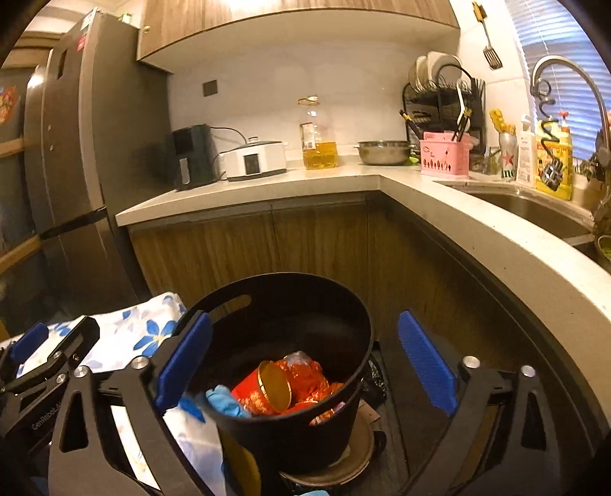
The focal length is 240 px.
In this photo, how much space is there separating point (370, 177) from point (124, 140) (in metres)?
1.014

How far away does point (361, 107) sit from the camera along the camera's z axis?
1.057 meters

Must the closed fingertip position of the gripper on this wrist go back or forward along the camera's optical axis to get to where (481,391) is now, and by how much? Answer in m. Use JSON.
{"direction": "back", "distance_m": 0.080}

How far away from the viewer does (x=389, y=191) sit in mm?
569

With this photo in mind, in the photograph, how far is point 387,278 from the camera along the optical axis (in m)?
0.756

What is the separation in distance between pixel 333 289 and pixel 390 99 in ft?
3.963

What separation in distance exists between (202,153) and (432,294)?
1077mm

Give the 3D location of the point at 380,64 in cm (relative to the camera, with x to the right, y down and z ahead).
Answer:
(42.0, -101.3, 94.0)

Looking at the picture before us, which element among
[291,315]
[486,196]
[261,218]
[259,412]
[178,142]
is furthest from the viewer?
[178,142]

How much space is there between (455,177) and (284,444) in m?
0.689

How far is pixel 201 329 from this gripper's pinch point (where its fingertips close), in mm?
58

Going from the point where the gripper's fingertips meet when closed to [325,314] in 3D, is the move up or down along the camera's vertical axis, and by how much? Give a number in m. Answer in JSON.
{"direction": "down", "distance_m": 0.057}

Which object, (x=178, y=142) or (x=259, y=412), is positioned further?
(x=178, y=142)

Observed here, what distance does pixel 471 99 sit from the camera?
0.646 metres

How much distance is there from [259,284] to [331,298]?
0.107 m

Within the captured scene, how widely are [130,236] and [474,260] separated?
1.081 metres

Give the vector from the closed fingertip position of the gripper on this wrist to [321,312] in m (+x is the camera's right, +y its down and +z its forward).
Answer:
(0.024, 0.054, 0.203)

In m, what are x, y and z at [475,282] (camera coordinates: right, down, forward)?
(0.244, 0.047, 0.269)

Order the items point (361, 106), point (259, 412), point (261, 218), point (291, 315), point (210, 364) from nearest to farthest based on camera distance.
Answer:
1. point (259, 412)
2. point (210, 364)
3. point (291, 315)
4. point (261, 218)
5. point (361, 106)

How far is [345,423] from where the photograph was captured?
19.9 cm

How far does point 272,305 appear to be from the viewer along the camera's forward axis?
0.353 metres

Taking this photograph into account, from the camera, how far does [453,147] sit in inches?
19.90

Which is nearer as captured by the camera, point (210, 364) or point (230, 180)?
point (210, 364)

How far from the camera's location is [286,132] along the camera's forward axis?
1121 mm

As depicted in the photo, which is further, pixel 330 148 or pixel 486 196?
pixel 330 148

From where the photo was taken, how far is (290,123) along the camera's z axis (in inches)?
43.37

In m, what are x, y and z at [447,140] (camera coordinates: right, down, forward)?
(0.397, -0.302, 0.513)
